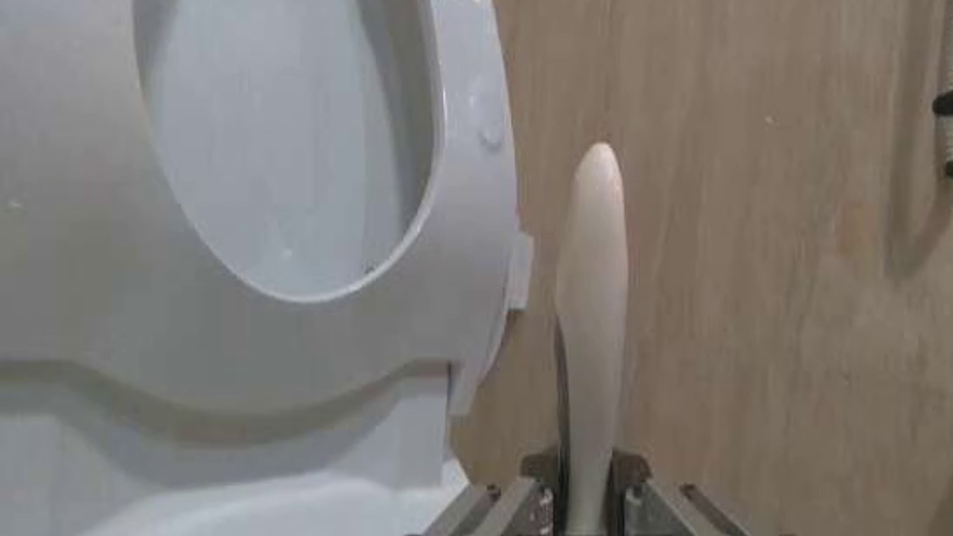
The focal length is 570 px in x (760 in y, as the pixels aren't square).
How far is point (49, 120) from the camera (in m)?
0.269
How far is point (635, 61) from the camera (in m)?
0.809
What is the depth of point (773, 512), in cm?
64.7
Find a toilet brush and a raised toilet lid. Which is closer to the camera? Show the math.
Toilet brush: pixel (590, 326), depth ≈ 17.5 cm
Raised toilet lid: pixel (456, 94), depth ≈ 46.2 cm
Depths: 17.5 < 46.2
Answer: toilet brush
